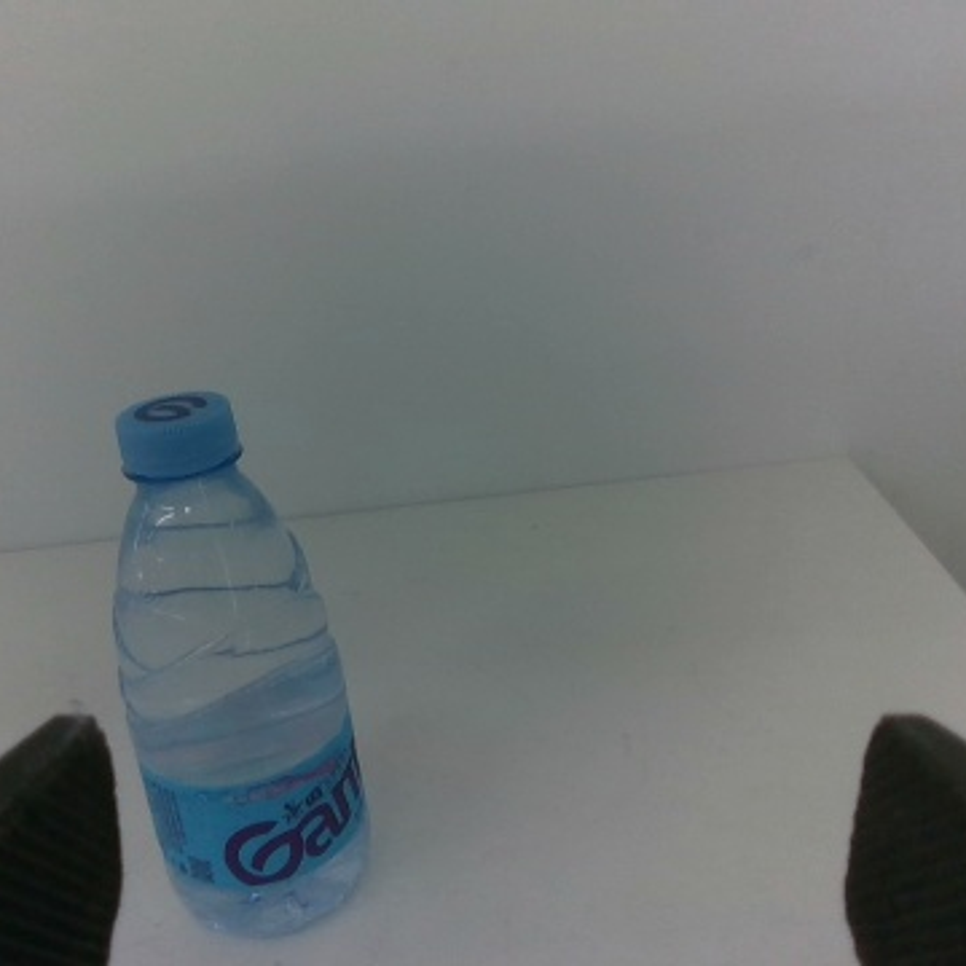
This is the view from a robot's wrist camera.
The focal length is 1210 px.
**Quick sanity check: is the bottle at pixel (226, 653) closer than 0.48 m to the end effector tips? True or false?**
true

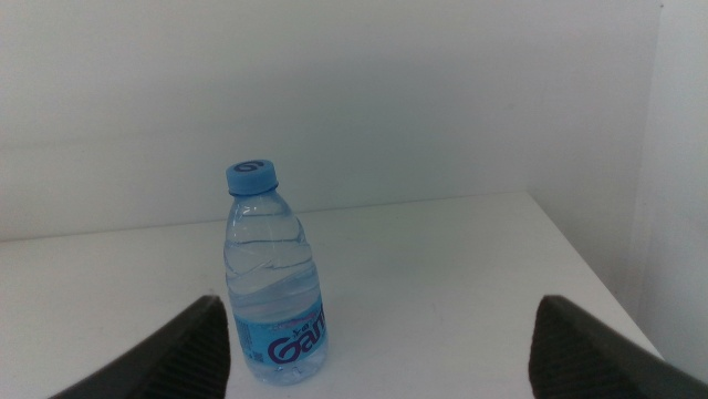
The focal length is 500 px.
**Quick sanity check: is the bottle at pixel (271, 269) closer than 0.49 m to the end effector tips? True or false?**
true

